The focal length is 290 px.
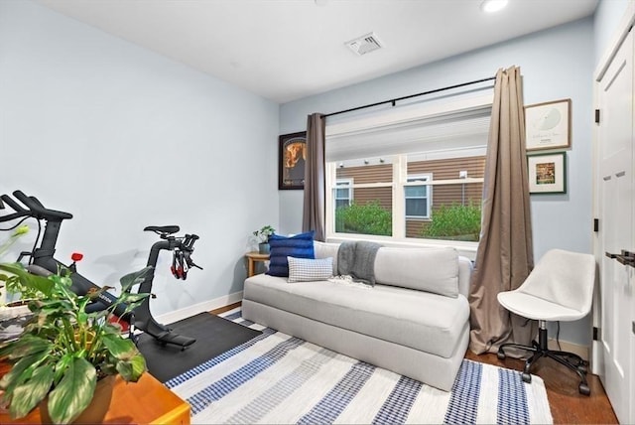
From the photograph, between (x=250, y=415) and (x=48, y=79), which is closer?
(x=250, y=415)

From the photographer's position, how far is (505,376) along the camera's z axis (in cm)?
212

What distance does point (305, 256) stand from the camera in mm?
3211

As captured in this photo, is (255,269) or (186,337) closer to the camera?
(186,337)

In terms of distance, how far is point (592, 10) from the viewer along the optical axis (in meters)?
2.27

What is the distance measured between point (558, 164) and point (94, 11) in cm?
394

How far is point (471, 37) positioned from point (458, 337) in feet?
8.33

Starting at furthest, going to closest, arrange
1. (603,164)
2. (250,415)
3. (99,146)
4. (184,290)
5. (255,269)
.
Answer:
(255,269) > (184,290) > (99,146) > (603,164) > (250,415)

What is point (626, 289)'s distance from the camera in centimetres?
165

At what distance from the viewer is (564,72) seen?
2.45 meters

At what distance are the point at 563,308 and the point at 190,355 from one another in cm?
287

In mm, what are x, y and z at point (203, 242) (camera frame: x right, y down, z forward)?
(-1317, 351, 3410)

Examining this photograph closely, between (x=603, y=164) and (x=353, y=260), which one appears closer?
(x=603, y=164)

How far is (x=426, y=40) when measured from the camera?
2.69 metres

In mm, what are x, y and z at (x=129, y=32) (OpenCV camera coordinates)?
(-1660, -1590, 2598)

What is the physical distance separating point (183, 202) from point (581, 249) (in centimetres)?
373

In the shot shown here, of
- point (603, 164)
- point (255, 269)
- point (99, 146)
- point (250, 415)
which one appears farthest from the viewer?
point (255, 269)

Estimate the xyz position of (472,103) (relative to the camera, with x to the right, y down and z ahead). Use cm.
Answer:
(149, -104, 283)

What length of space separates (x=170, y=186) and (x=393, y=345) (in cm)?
262

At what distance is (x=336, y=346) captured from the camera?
96.3 inches

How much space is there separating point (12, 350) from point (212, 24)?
257cm

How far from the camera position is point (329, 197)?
4.01 m

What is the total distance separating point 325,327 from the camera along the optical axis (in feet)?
8.23
